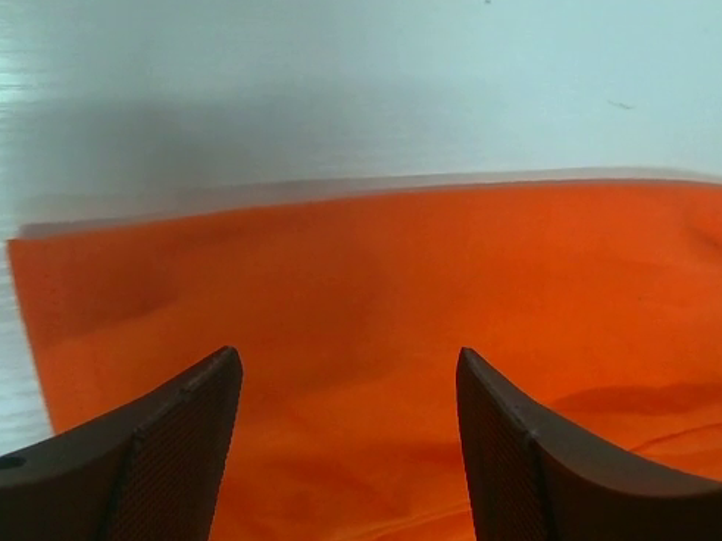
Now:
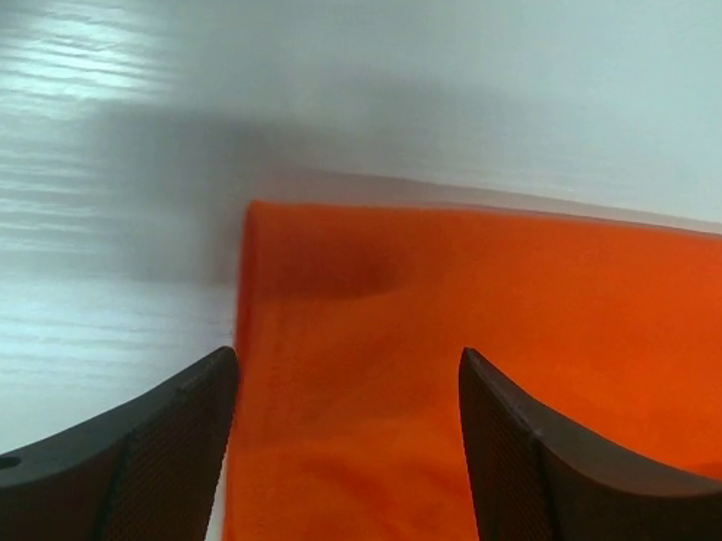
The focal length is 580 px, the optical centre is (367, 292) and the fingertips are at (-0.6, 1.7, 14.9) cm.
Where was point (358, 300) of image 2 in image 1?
[155, 314]
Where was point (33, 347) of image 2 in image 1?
out of view
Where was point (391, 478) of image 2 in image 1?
[252, 478]
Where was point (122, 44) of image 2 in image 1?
out of view
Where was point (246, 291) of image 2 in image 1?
[30, 326]
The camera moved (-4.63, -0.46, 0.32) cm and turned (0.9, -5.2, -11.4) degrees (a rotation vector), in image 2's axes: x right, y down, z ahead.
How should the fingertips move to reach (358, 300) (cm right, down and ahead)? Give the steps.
In image 1: (155, 314)
Lens distortion: small
Without the rotation = (155, 314) rotated by (-0.9, 5.2, 11.4) degrees = (212, 286)
Disparity in x = 212 - 358 = -146 px
Pixels from centre = 212 - 367 = -155 px
Depth = (focal length * move right - pixels from centre * move ahead) / disparity = (580 * (-4.63) - (-155) * 0.32) / (-146) = (-2685.4 - (-49.6)) / (-146) = -2635.8 / (-146) = 18.1 cm
Right of the camera = (x - centre x) * depth / focal length = (358 - 367) * 18.1 / 580 = -0.3 cm
Down from the camera = (y - centre y) * depth / focal length = (300 - 292) * 18.1 / 580 = 0.2 cm
Offset = (right, down, depth) - fingertips = (-0.3, 0.2, 18.1) - (-0.6, 1.7, 14.9) = (0.3, -1.5, 3.2) cm
Would the fingertips close on that exact spot? no
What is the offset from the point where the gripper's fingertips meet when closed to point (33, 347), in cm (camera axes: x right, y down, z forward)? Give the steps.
In image 1: out of view, so can't triangulate
Depth by eye ≈ 16.3 cm
Right of the camera = (x - centre x) * depth / focal length = (33 - 367) * 16.3 / 580 = -9.4 cm
Down from the camera = (y - centre y) * depth / focal length = (347 - 292) * 16.3 / 580 = 1.5 cm
Offset = (right, down, depth) - fingertips = (-9.4, 1.5, 16.3) - (-0.6, 1.7, 14.9) = (-8.8, -0.2, 1.4) cm
Would the fingertips close on that exact spot? no
